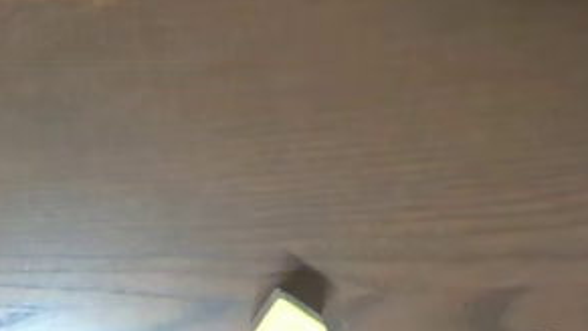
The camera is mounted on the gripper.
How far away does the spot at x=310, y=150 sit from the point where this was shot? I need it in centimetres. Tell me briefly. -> Roughly 37.6 centimeters from the viewpoint.
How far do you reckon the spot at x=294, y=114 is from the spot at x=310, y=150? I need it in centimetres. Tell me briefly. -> They're about 2.2 centimeters apart.
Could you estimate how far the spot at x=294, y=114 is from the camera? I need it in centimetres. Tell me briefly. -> It's 37.5 centimeters away.
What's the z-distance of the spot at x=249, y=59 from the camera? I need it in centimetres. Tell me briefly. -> Close to 37.3 centimeters.
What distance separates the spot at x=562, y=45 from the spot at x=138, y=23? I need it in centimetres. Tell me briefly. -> 23.6 centimeters
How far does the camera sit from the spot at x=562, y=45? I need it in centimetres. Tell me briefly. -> Its depth is about 38.6 centimeters.
